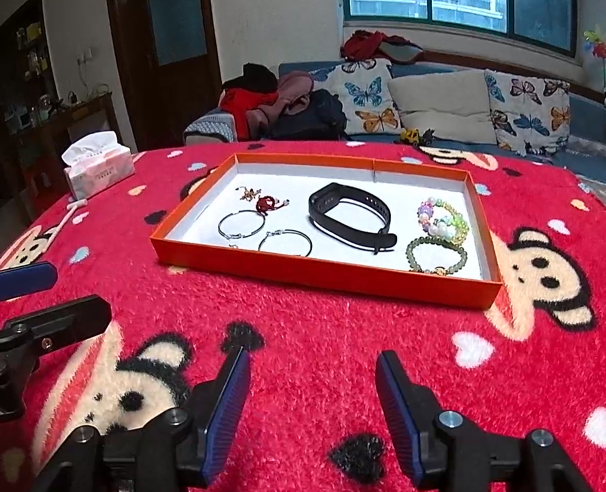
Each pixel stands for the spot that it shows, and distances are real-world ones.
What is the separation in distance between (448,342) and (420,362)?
0.091 ft

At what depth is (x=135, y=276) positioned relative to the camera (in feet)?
0.922

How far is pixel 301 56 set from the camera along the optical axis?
182.0 centimetres

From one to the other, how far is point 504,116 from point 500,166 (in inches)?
56.06

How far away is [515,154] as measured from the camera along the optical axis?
1371mm

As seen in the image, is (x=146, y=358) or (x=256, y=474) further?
(x=146, y=358)

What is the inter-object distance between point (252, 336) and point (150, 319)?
0.089m

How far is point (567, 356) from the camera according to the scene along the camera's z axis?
0.167 m

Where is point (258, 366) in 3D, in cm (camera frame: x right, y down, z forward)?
(-3.0, 7.8, 19.9)

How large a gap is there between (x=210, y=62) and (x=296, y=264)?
2162 millimetres

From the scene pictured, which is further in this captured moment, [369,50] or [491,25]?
[491,25]

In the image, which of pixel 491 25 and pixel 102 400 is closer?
pixel 102 400

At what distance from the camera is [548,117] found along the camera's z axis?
4.463 feet

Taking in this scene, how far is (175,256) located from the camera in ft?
0.919

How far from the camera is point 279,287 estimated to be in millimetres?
259

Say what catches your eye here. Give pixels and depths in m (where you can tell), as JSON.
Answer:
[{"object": "colourful bead bracelet", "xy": [444, 221]}, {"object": "green bead bracelet", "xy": [436, 255]}, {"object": "red charm", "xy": [265, 204], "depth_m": 0.354}, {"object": "pink tissue pack", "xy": [100, 168], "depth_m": 0.458}, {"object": "black wristband", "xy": [350, 216]}, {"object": "orange tray", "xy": [310, 268], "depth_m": 0.242}]

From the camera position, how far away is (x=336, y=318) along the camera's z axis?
0.228 meters

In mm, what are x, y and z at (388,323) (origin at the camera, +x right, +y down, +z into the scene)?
(61, 54, 220)
